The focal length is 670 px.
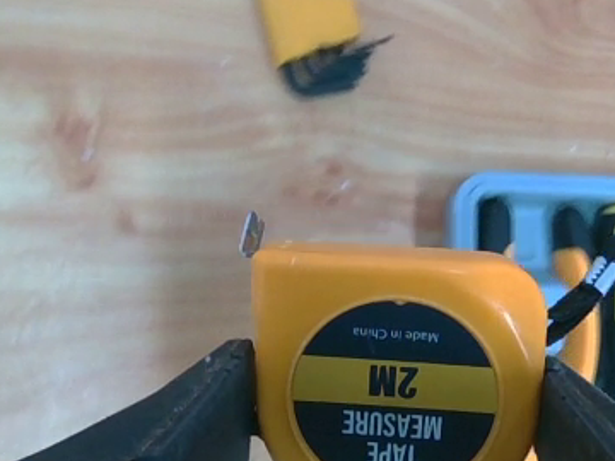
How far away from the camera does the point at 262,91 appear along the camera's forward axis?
0.26 metres

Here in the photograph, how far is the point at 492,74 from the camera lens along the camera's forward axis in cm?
27.9

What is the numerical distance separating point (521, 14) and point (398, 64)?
6.2 centimetres

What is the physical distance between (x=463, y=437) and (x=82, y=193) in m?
0.17

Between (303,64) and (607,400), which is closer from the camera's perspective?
(607,400)

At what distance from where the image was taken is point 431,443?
12.4cm

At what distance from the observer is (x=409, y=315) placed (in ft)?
0.41

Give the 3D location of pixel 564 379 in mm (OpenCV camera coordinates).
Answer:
(48, 28, 119)

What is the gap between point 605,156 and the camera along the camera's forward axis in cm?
28.6

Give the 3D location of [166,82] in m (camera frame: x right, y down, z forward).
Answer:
(-0.050, -0.053, 0.253)

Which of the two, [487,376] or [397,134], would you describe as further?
[397,134]

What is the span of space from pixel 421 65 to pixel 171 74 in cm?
9.7

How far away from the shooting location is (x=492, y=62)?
279mm

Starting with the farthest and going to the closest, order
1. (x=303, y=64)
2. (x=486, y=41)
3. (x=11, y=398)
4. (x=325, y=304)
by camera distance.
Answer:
(x=486, y=41), (x=303, y=64), (x=11, y=398), (x=325, y=304)

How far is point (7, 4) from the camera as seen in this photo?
0.25 m

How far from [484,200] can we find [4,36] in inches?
6.97

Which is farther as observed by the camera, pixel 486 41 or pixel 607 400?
pixel 486 41

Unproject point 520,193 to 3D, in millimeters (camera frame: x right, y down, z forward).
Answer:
(82, -14, 252)

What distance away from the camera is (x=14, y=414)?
9.14 inches

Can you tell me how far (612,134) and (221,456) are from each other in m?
0.24

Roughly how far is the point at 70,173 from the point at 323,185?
0.291 ft

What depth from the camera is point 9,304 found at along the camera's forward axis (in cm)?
23.6

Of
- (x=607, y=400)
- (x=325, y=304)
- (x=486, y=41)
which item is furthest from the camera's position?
(x=486, y=41)
